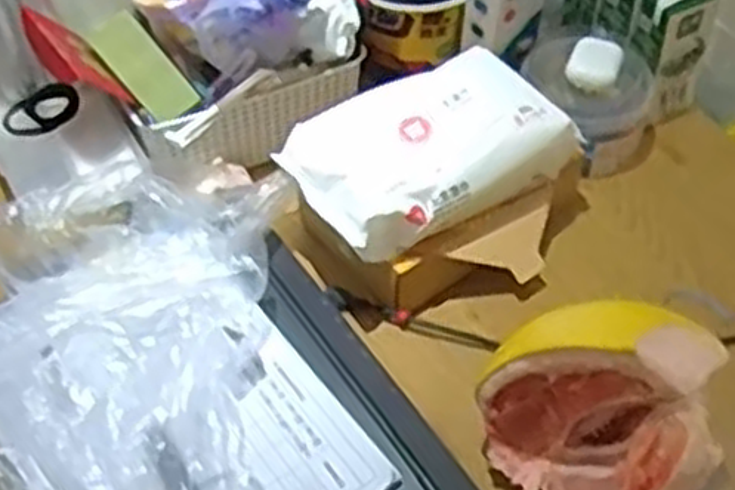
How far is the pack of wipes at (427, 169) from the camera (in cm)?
82.8
